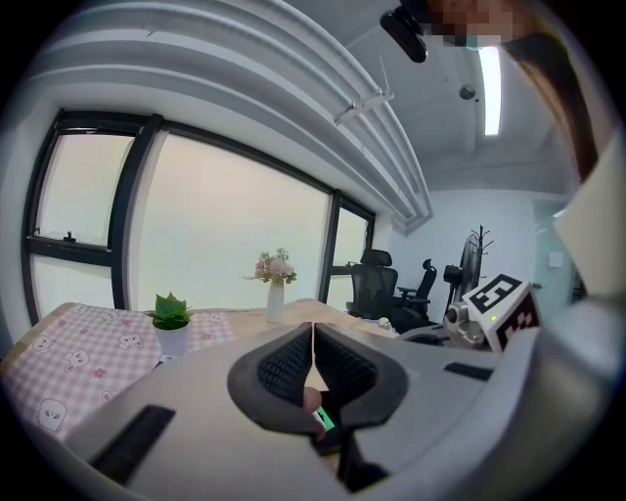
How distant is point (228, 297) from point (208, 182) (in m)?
0.853

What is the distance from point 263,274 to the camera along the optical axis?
58.4cm

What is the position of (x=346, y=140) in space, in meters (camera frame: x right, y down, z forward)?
(0.288, -0.929, 1.067)

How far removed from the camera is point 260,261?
0.606 m

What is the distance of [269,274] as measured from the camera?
0.597 meters

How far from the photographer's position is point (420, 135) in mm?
1895

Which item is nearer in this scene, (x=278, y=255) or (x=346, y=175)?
(x=278, y=255)

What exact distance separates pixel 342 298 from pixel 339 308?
0.134 metres

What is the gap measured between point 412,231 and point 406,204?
0.738 meters

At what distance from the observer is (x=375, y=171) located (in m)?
1.449

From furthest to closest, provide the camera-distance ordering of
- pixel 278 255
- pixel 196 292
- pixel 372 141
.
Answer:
pixel 372 141 > pixel 196 292 > pixel 278 255

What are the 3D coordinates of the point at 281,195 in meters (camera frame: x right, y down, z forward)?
(-0.276, -0.480, 1.234)

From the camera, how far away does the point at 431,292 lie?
217.6 cm

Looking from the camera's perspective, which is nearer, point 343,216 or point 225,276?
point 225,276

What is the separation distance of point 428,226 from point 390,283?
1.803 meters

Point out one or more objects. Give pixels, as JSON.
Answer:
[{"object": "package", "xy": [324, 420]}]

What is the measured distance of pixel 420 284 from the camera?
2345mm

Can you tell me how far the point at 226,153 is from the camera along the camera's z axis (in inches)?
34.99
